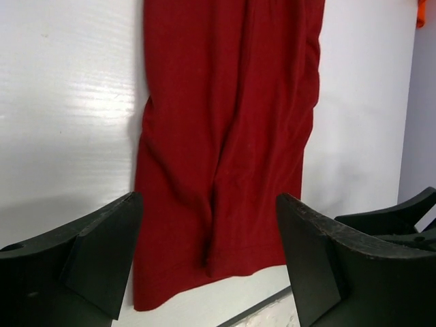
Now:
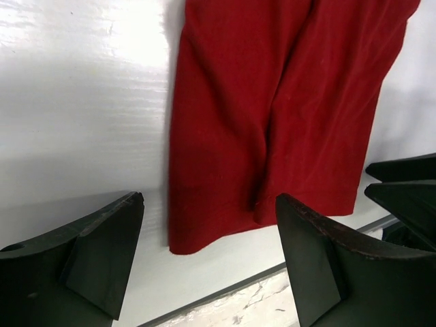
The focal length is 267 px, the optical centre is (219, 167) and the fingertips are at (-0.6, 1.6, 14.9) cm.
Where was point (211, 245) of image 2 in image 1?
[170, 301]
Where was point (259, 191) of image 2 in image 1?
[208, 249]
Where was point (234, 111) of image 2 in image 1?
[183, 188]
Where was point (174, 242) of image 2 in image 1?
[138, 300]
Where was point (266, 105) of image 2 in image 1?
[209, 181]
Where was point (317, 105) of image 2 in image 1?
[250, 176]
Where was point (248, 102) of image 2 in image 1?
[194, 180]
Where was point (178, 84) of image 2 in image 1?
[138, 173]
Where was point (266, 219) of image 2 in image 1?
[217, 272]
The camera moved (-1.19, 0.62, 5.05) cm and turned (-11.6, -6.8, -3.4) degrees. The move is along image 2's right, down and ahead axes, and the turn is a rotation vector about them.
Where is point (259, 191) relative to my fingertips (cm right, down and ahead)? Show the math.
In image 1: (208, 249)
Lens distortion: small
Without the rotation = (208, 249) rotated by (11.6, 6.8, 3.4) degrees = (237, 193)
Disparity in x = 237 - 259 = -22 px
Pixels from centre = 237 - 219 = 18 px
Depth = (focal length · move right - pixels from centre · move ahead) / disparity = (267 · (-1.19) - 18 · 5.05) / (-22) = (-317.73 - 90.9) / (-22) = -408.63 / (-22) = 18.6 cm
Right of the camera = (x - centre x) · depth / focal length = (259 - 219) · 18.6 / 267 = 2.8 cm
Down from the camera = (y - centre y) · depth / focal length = (191 - 167) · 18.6 / 267 = 1.7 cm
Offset = (right, down, depth) - fingertips = (2.8, 1.7, 18.6) - (-0.6, 1.6, 14.9) = (3.4, 0.1, 3.7) cm
Would the fingertips close on that exact spot? no
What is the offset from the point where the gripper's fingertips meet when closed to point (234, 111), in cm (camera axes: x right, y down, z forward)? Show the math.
In image 1: (183, 188)
Lens distortion: small
Without the rotation = (183, 188) rotated by (11.6, 6.8, 3.4) degrees = (215, 133)
Disparity in y = 133 - 111 = 22 px
Pixels from centre = 133 - 167 = -34 px
Depth = (focal length · move down - pixels from centre · move ahead) / disparity = (267 · 0.62 - (-34) · 5.05) / 22 = (165.54 - (-171.7)) / 22 = 337.24 / 22 = 15.3 cm
Right of the camera = (x - centre x) · depth / focal length = (234 - 219) · 15.3 / 267 = 0.9 cm
Down from the camera = (y - centre y) · depth / focal length = (111 - 167) · 15.3 / 267 = -3.2 cm
Offset = (right, down, depth) - fingertips = (0.9, -3.2, 15.3) - (-0.6, 1.6, 14.9) = (1.5, -4.8, 0.4) cm
Would the fingertips close on that exact spot? no
